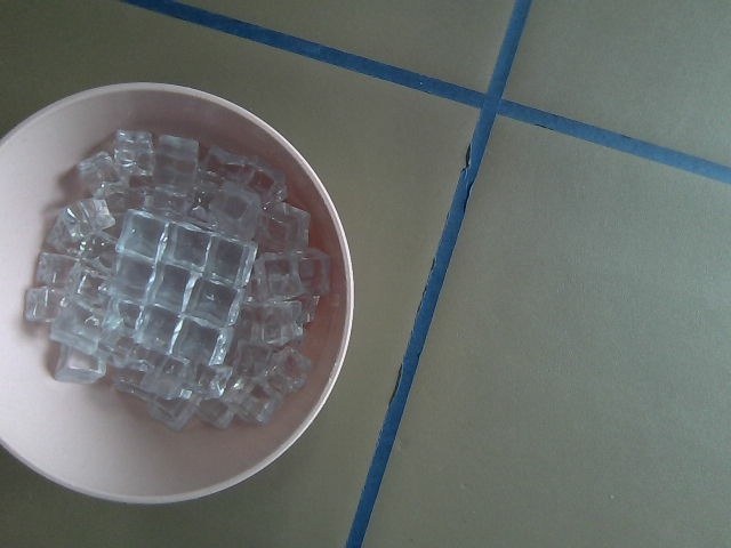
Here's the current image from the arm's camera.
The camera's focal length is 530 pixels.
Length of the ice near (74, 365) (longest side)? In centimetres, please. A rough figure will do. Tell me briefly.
3cm end to end.
